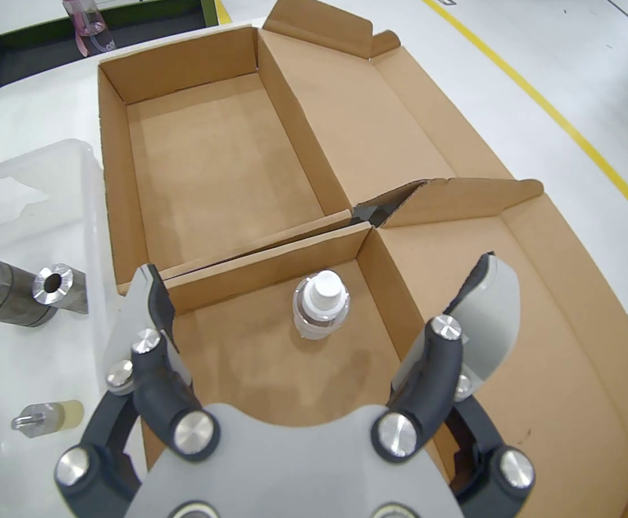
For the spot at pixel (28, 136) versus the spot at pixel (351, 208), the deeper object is the spot at pixel (28, 136).
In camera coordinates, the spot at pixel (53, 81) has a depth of 392 mm.
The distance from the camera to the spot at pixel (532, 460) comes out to 195 mm.
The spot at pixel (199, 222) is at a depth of 310 mm.
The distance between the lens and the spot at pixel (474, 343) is 89 mm.
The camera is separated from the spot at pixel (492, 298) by 88 mm.
